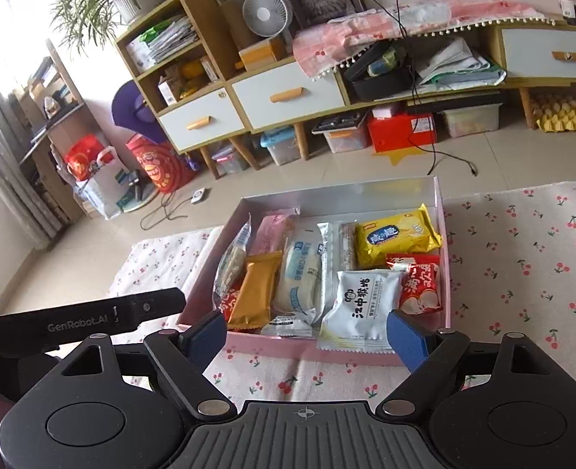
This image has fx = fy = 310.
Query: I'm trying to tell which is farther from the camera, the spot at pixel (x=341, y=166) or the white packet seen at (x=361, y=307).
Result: The spot at pixel (x=341, y=166)
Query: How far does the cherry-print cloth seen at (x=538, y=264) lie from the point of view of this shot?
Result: 0.226 m
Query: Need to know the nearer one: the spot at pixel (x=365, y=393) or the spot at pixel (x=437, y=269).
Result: The spot at pixel (x=365, y=393)
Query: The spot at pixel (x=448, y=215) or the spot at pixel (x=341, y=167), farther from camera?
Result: The spot at pixel (x=341, y=167)
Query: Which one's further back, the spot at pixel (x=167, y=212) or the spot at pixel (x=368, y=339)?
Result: The spot at pixel (x=167, y=212)
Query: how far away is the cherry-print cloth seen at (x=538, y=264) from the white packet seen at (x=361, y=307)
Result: 0.182 m
